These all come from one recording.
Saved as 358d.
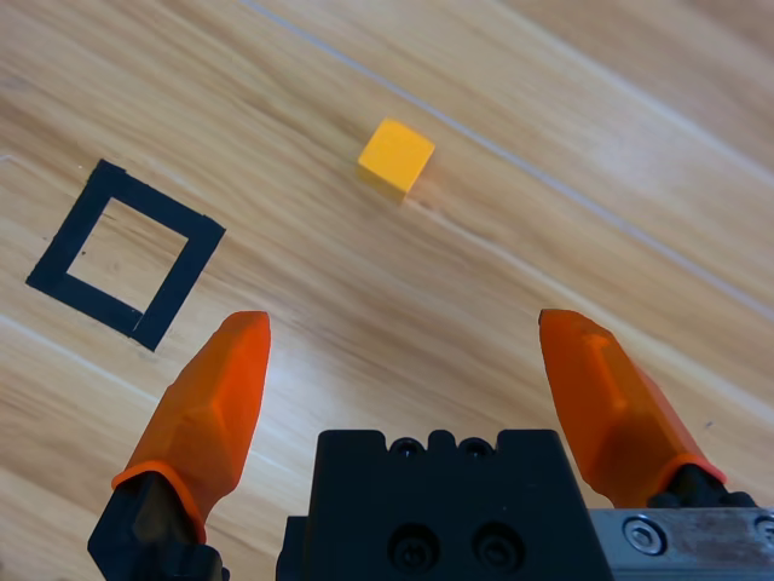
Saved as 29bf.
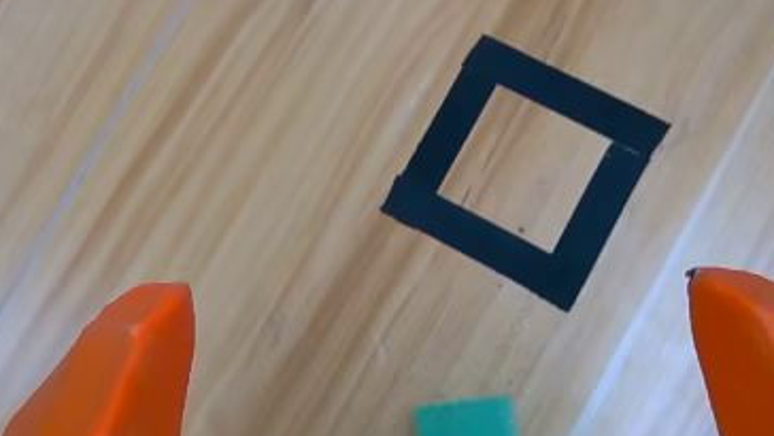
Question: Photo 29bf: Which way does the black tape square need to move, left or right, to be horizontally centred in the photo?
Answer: left

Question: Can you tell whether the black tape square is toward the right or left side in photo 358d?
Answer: left

